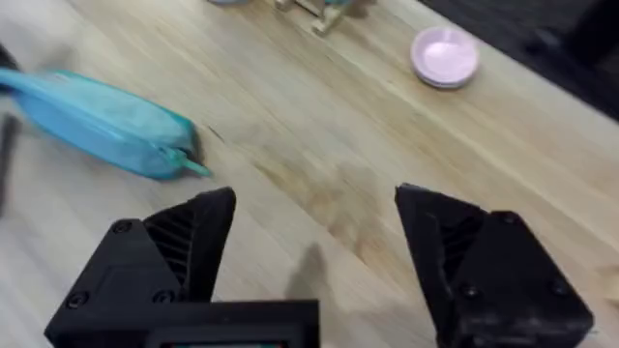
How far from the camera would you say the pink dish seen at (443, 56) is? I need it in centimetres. 43.0
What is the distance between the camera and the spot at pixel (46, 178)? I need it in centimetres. 43.6
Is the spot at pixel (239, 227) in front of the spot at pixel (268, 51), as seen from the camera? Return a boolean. true
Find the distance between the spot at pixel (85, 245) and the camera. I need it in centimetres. 40.8
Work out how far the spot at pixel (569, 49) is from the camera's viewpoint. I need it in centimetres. 130.8
